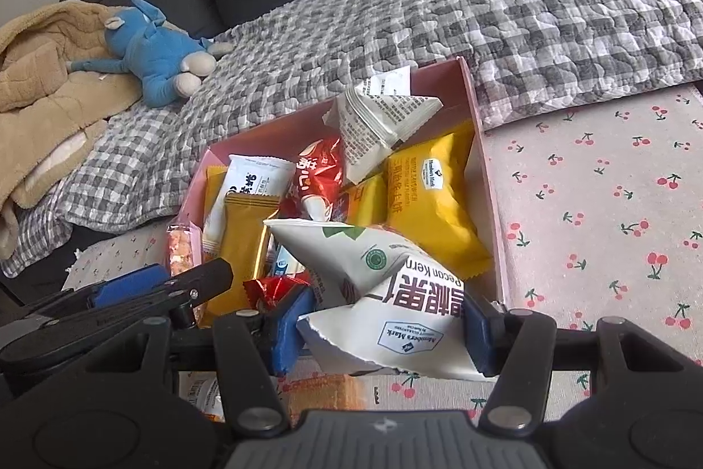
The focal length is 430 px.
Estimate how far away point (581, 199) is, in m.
0.255
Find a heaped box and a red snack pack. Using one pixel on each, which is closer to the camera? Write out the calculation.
Heaped box: pixel (284, 136), depth ≈ 36.5 cm
Red snack pack: pixel (316, 185), depth ≈ 27.6 cm
Depths: 27.6 < 36.5
Answer: red snack pack
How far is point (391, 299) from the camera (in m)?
0.122
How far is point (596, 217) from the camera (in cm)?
24.0
